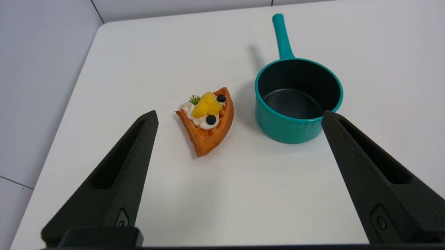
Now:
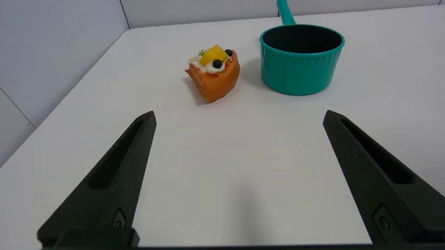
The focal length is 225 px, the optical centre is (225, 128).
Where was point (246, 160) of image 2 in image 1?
[244, 234]
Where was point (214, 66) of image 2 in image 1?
[207, 122]
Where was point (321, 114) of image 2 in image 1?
[313, 171]
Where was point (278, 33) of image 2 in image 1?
[275, 70]
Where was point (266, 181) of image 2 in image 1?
out of view
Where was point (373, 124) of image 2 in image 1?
hidden
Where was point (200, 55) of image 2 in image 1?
[192, 102]
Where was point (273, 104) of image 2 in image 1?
[267, 156]
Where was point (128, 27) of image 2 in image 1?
[101, 20]
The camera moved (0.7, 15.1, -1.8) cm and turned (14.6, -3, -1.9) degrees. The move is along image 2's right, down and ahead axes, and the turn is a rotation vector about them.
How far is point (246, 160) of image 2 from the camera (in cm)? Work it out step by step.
Same point in image 1: (244, 234)
Lens distortion: small
With the camera's turn undone = (244, 234) rotated by (-14.6, 3, 1.9) degrees = (255, 318)
Disparity in y = 318 − 160 = 158 px
Pixels from centre = 318 − 128 = 190 px
Depth = (focal length × move down − pixels from centre × move ahead) ÷ disparity = (225 × 15.1 − 190 × (-1.8)) ÷ 158 = (3397.5 − (-342)) ÷ 158 = 3739.5 ÷ 158 = 23.7 cm
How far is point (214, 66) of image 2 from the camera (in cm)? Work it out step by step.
Same point in image 1: (207, 122)
Lens distortion: small
With the camera's turn undone = (207, 122) rotated by (-14.6, 3, 1.9) degrees = (218, 180)
Disparity in y = 180 − 66 = 114 px
Pixels from centre = 180 − 128 = 52 px
Depth = (focal length × move down − pixels from centre × move ahead) ÷ disparity = (225 × 15.1 − 52 × (-1.8)) ÷ 114 = (3397.5 − (-93.6)) ÷ 114 = 3491.1 ÷ 114 = 30.6 cm
